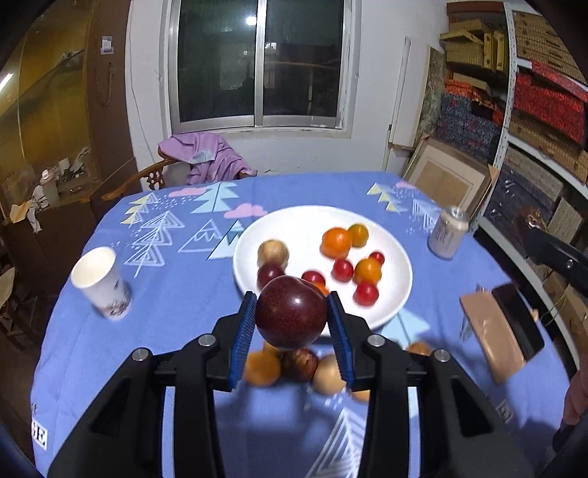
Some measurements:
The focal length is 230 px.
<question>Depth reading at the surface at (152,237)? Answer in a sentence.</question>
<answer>The surface at (152,237) appears at a camera distance of 37.8 cm.</answer>
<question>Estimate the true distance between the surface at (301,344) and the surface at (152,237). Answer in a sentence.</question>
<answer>Taking depth into account, the surface at (301,344) and the surface at (152,237) are 38.8 cm apart.</answer>
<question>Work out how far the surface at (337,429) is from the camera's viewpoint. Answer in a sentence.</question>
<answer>The camera sees the surface at (337,429) at a depth of 16.2 cm.</answer>
